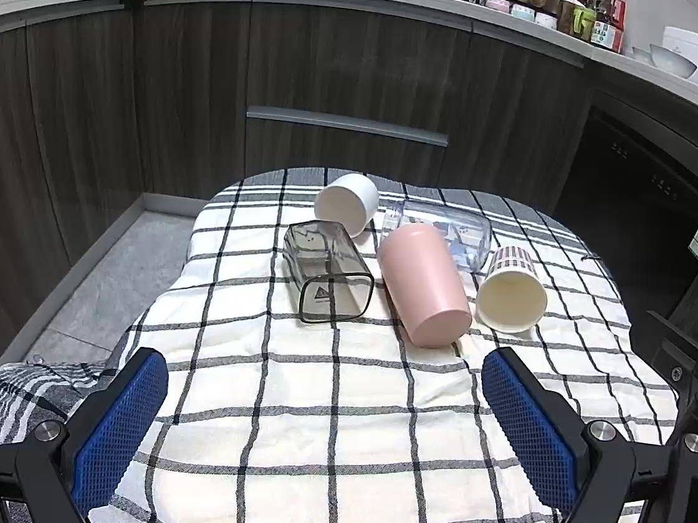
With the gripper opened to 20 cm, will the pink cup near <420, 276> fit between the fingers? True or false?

true

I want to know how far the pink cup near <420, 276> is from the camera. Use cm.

33.5 cm

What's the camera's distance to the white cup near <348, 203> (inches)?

17.4 in

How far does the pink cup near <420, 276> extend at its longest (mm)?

122 mm

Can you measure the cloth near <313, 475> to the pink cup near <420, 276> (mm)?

192 mm

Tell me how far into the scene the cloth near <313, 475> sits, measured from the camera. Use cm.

22.6 cm

